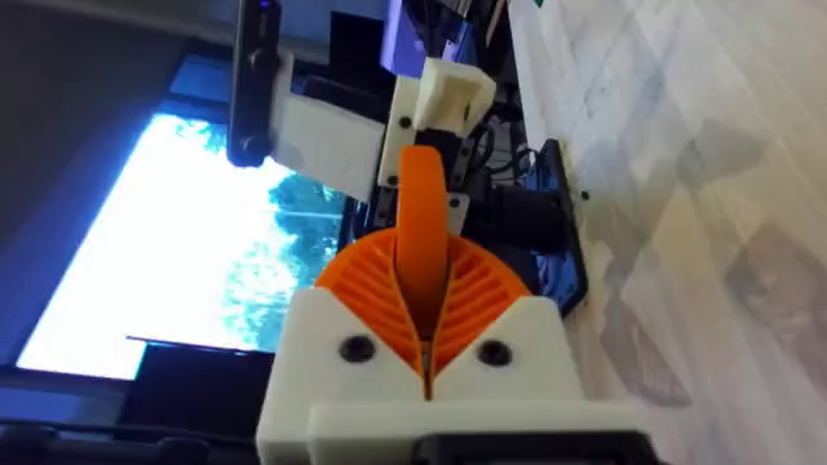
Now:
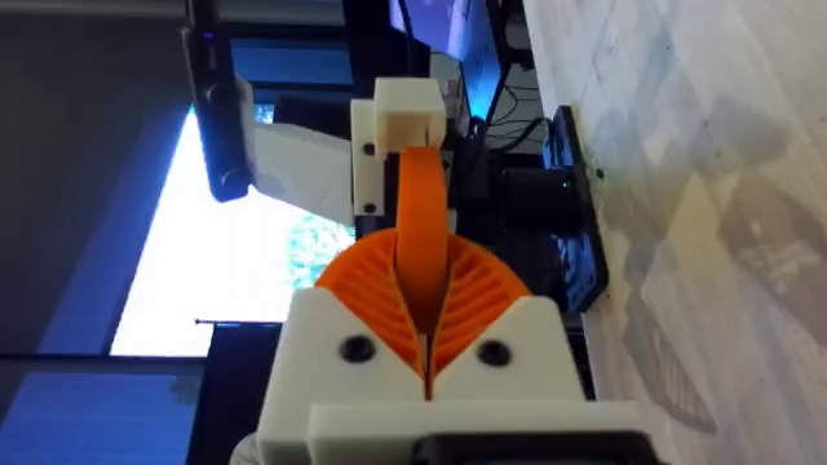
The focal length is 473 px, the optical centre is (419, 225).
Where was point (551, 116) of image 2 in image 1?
[538, 148]
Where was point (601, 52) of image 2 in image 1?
[594, 91]
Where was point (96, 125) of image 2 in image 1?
[48, 122]
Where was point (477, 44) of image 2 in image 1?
hidden
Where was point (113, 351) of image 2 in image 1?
[20, 364]
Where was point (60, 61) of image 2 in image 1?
[21, 52]
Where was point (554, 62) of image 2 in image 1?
[544, 102]
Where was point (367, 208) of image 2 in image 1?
[391, 180]
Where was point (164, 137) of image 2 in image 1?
[122, 144]
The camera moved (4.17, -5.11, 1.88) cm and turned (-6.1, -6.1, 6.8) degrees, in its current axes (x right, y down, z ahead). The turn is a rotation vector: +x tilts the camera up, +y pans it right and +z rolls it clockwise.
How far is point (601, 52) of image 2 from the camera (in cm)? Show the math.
Same point in image 1: (594, 91)
Lens distortion: small
Without the rotation = (594, 91) rotated by (6.1, 6.1, -6.8) degrees = (640, 2)
Parallax in y = 2 - 52 = -50 px
Pixels from centre = 2 - 225 = -223 px
Depth = (focal length * move down - pixels from centre * move ahead) / parallax = (473 * (-5.11) - (-223) * 1.88) / (-50) = (-2417.03 - (-419.24)) / (-50) = -1997.79 / (-50) = 40.0 cm
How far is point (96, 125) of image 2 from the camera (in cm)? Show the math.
Same point in image 1: (48, 122)
Lens distortion: small
Without the rotation = (48, 122) rotated by (6.1, 6.1, -6.8) degrees = (104, 118)
Parallax in x = 104 - 96 = 8 px, too small to triangulate
Depth by eye: about 297.9 cm
